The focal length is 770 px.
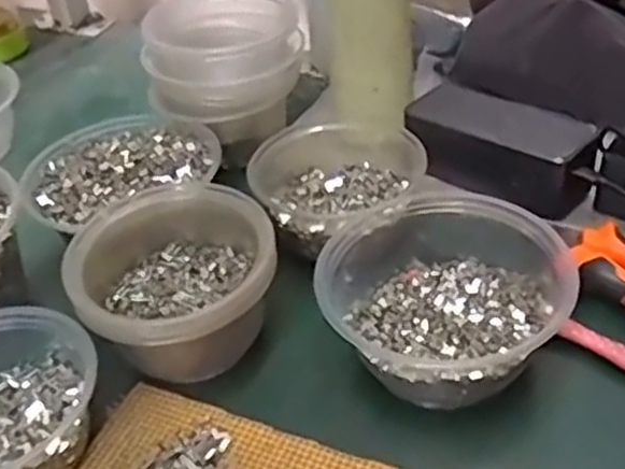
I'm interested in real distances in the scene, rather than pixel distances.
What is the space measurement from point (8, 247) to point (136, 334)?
0.117 metres

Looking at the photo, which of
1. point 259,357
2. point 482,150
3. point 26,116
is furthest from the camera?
point 26,116

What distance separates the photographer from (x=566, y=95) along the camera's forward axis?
57.8 cm

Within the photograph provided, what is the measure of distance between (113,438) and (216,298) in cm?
9.3

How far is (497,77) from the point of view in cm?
61.5

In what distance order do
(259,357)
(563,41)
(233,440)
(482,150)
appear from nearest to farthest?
(233,440)
(259,357)
(482,150)
(563,41)

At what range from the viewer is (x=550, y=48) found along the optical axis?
0.581 m

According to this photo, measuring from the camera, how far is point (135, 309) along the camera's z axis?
17.37 inches

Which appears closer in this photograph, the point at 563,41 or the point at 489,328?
the point at 489,328

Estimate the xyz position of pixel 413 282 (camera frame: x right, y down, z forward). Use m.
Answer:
(0.062, 0.030, 0.475)

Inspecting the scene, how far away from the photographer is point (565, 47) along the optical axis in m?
0.574

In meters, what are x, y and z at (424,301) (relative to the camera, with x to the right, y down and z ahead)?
(0.068, 0.041, 0.466)

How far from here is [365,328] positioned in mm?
450

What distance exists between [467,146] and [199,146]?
0.610 ft

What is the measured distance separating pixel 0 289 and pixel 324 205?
210 millimetres

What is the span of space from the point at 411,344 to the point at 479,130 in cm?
16.2

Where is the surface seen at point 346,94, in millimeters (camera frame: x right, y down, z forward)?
(26, -104, 571)

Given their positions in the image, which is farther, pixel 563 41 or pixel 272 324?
pixel 563 41

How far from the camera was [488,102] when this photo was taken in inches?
21.51

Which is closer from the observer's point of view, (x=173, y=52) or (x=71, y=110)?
(x=173, y=52)

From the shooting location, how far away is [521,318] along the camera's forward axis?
43.5cm

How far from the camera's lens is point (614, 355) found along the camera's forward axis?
422 mm

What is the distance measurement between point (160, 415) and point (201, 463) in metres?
0.043
